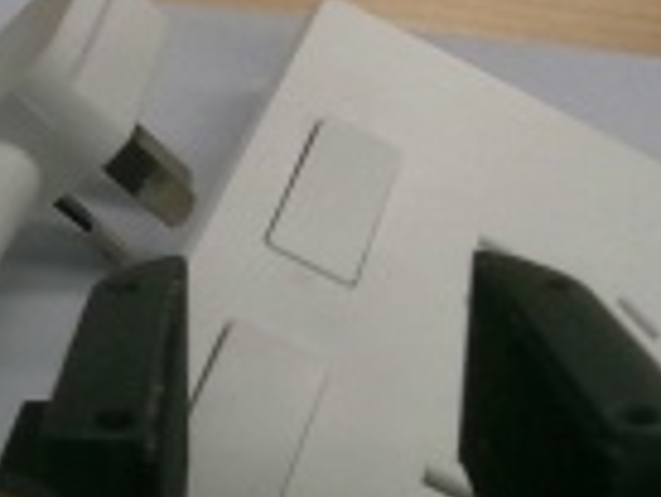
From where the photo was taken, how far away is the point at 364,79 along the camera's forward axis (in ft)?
0.577

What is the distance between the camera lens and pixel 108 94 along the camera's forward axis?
0.138 metres

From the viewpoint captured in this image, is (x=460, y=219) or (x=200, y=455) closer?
(x=200, y=455)

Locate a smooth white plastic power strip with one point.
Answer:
[441, 431]

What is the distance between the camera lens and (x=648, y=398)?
0.077 m

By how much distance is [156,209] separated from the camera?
0.153m

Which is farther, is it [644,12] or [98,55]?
[644,12]

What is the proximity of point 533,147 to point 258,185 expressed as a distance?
0.181ft

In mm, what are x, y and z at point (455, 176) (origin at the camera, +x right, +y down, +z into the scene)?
(19, -11, 169)

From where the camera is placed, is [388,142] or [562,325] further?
[388,142]

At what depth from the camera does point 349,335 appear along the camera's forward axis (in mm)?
139

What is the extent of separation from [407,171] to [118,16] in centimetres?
5.0

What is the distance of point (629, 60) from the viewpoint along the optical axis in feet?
0.871

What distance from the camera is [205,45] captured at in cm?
20.6

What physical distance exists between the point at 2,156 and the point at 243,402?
0.148ft

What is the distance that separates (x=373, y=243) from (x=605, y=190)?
5.1 cm

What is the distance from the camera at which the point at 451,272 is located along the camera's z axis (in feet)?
0.505

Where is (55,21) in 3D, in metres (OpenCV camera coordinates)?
(-0.037, -0.030, 0.138)
